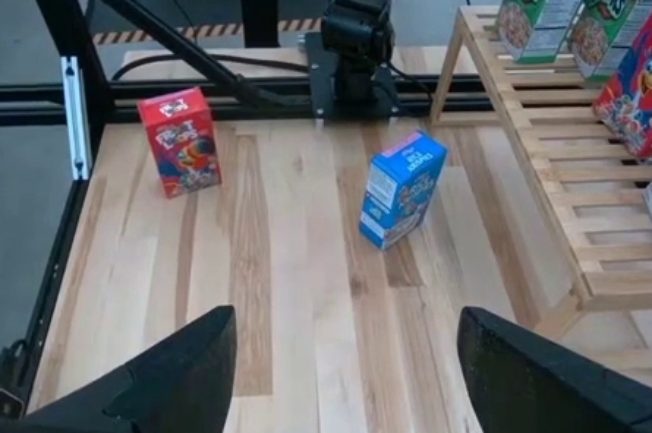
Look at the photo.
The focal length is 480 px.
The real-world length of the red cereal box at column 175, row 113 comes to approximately 126 mm.
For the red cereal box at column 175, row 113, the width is 72 mm.
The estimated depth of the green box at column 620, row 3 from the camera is 431 mm.
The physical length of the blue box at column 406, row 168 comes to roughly 141 mm.
